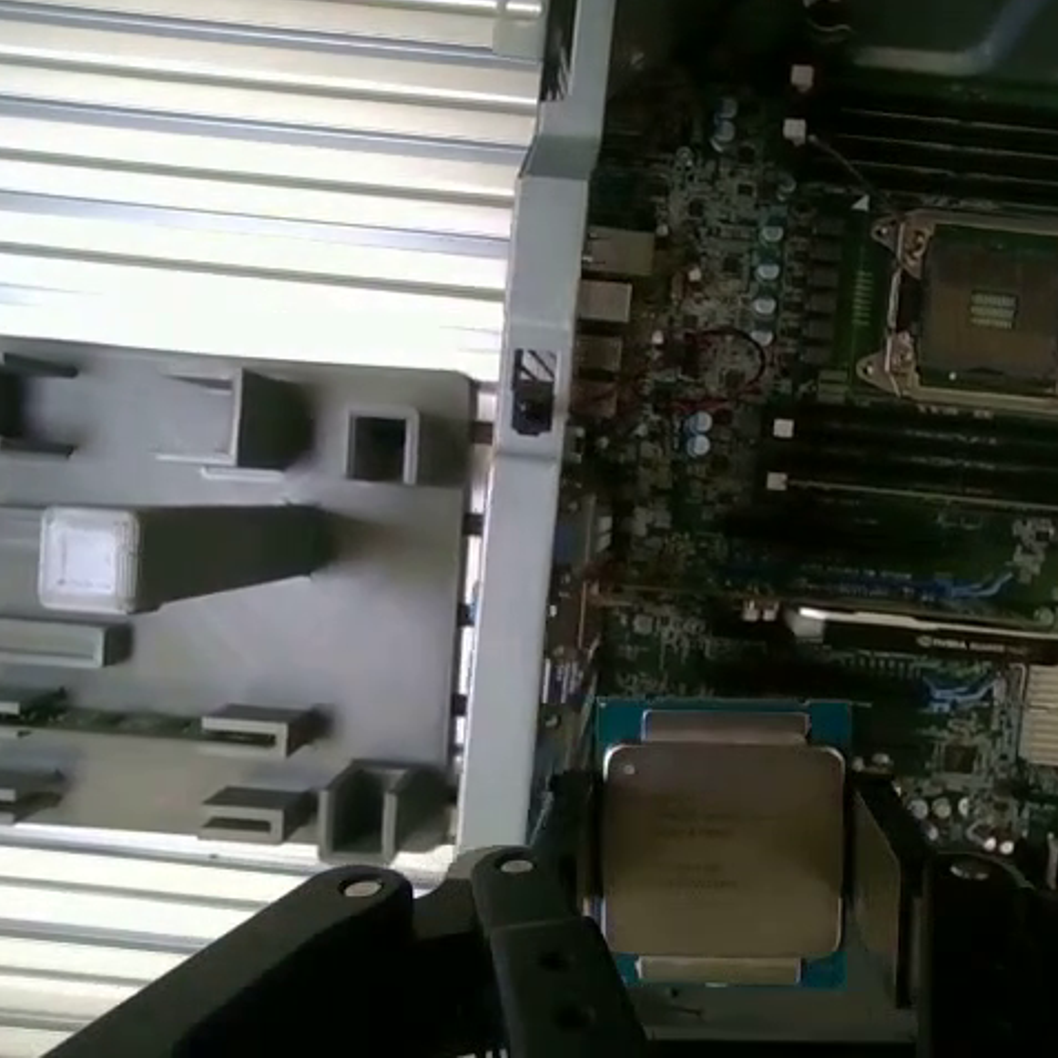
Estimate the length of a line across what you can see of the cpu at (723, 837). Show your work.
Physical size ≈ 5.0 cm
Edge pixels: (720, 984), (726, 705)
Size in the image = √((726 - 720)² + (984 - 705)²) = 279 px
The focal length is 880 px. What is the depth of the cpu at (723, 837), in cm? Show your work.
Distance = focal length × physical size / size in the image = 880 × 5.0 / 279 = 15.8 cm
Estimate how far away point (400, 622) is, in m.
0.37
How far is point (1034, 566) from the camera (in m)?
0.36
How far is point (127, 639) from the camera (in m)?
0.37
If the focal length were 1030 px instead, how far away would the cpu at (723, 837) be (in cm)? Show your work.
Distance = focal length × physical size / size in the image = 1030 × 5.0 / 279 = 18.5 cm
